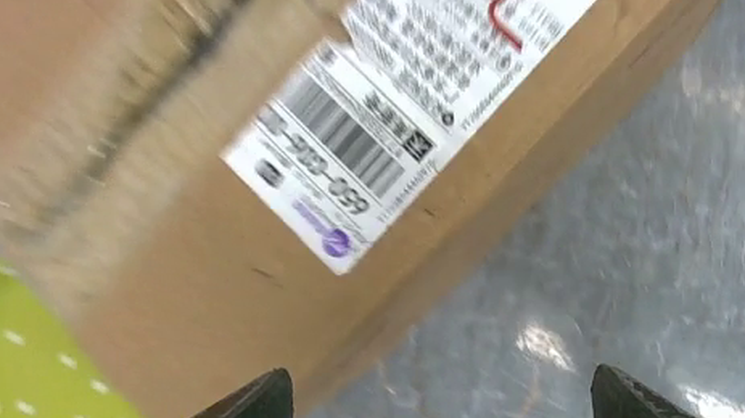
- Along the image's horizontal axis, which side of the jaws does the box at (224, 238) fall on?
- Left
- Suppose the gripper extends 27 mm forward. Do the fingertips end up short of the point level with the box at (224, 238)?
- Yep
